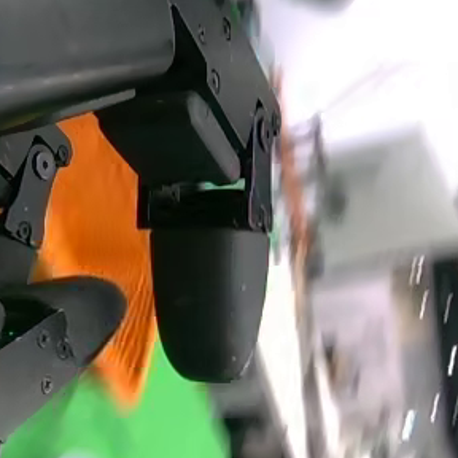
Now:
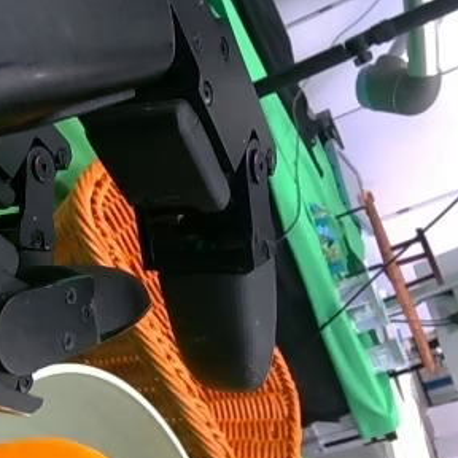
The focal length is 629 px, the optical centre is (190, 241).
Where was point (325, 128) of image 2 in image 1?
[242, 0]
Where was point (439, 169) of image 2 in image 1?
[348, 56]
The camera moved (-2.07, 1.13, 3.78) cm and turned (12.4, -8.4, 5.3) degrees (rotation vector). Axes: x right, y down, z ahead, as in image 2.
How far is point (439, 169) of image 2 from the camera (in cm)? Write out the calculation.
Match in image 1: (348, 56)
Lens distortion: small
Corrected for the turn = (348, 56) rotated by (-12.4, 8.4, -5.3) degrees = (430, 174)
Shift in x = 430 - 439 = -9 px, too small to triangulate
Depth by eye ~ 213.6 cm
